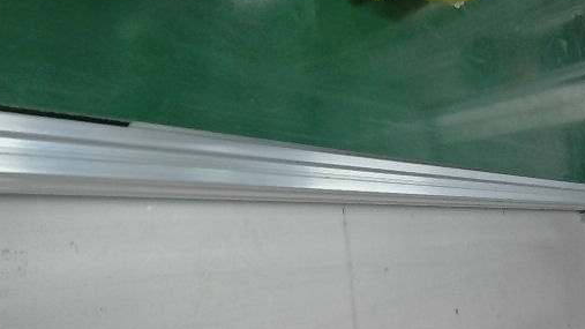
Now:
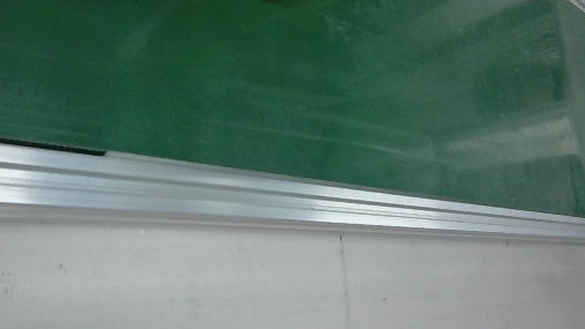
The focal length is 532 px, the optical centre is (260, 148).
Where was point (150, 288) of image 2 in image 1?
[160, 262]
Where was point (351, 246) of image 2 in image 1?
[353, 218]
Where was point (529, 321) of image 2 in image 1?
[524, 287]
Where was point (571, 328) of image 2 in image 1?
[565, 293]
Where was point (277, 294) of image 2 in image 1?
[283, 267]
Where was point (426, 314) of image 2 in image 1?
[426, 283]
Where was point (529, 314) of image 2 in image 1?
[524, 281]
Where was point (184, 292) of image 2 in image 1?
[193, 266]
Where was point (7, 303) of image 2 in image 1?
[21, 280]
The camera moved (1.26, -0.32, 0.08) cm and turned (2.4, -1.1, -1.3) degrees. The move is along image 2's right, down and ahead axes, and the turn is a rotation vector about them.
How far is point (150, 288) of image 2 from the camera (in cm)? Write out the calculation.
In image 1: (160, 262)
Lens distortion: small
Corrected for the turn = (160, 262) rotated by (-2.4, 1.1, 1.3) degrees = (167, 283)
Disparity in x = 167 - 150 = 17 px
Pixels from centre = 167 - 260 = -93 px
Depth = (focal length * move right - pixels from centre * move ahead) / disparity = (532 * 1.26 - (-93) * 0.08) / 17 = (670.32 - (-7.44)) / 17 = 677.76 / 17 = 39.9 cm
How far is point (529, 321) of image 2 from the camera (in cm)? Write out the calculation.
In image 1: (524, 287)
Lens distortion: small
Corrected for the turn = (524, 287) rotated by (-2.4, 1.1, 1.3) degrees = (537, 319)
Disparity in x = 537 - 529 = 8 px, too small to triangulate
Depth: about 80.7 cm
